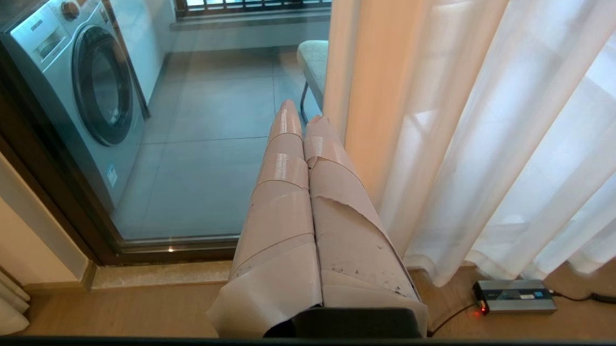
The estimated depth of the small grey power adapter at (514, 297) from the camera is 1164 mm.
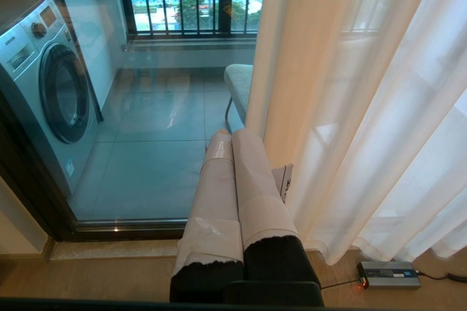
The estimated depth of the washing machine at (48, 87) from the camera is 784 mm.
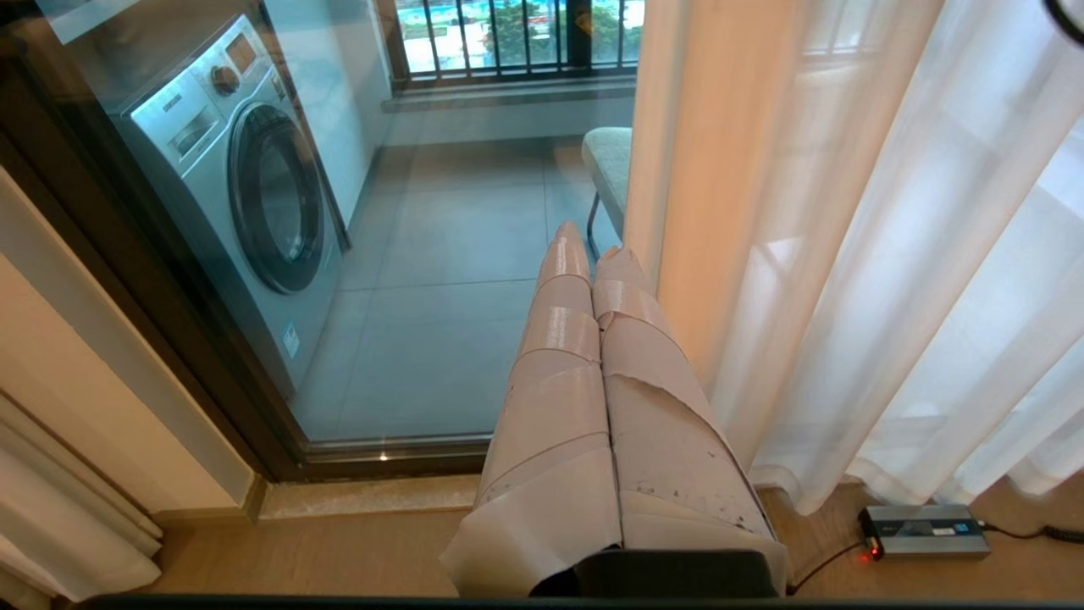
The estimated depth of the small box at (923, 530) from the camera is 1167 mm.
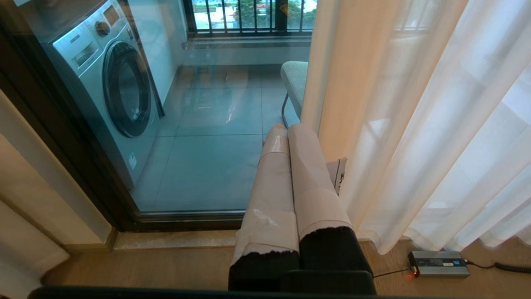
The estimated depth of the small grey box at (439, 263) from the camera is 1183 mm.
